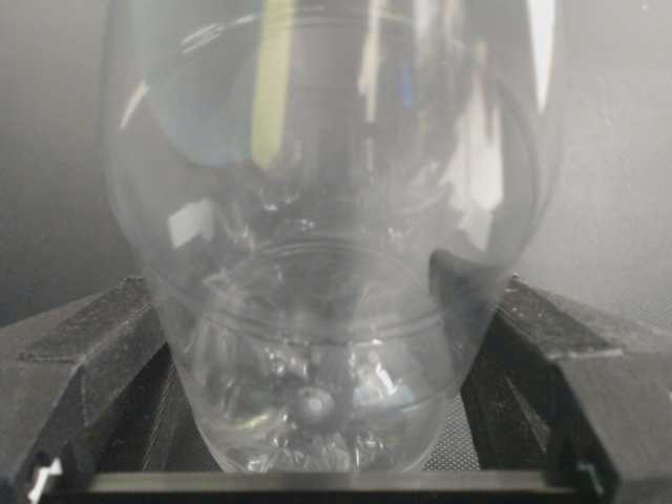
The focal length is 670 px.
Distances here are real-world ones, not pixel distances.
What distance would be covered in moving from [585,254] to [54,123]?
170 mm

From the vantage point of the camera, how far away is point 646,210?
204mm

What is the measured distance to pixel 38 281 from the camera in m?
0.188

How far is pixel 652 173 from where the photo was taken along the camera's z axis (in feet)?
0.691

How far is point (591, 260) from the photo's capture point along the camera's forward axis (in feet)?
0.651

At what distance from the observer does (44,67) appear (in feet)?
0.728

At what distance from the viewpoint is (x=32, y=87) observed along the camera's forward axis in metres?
0.218

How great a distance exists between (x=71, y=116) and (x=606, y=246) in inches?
6.76

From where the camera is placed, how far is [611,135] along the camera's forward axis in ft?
0.723

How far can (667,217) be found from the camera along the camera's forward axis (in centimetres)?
20.1

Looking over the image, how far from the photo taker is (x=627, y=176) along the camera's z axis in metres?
0.212

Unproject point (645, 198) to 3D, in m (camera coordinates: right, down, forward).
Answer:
(0.100, -0.015, 0.206)

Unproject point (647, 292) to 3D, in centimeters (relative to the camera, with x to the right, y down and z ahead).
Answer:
(9.3, 1.3, 19.1)

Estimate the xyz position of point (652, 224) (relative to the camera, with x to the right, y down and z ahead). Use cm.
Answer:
(9.9, -0.7, 20.1)
